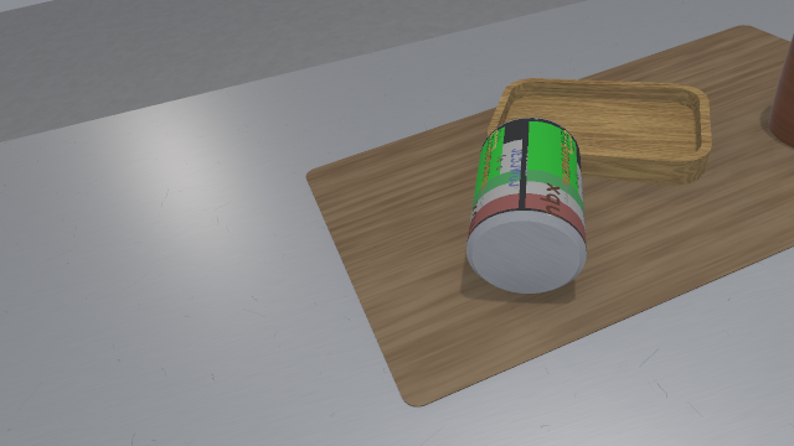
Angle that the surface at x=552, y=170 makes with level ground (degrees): 25
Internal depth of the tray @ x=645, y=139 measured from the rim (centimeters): 1.6
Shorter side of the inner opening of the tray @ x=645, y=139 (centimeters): 10.4
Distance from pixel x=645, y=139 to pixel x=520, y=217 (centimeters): 20.9
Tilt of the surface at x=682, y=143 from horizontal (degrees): 0
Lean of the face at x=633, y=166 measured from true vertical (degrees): 0
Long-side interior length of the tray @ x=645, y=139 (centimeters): 16.1
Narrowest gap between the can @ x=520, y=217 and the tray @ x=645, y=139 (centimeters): 2.3
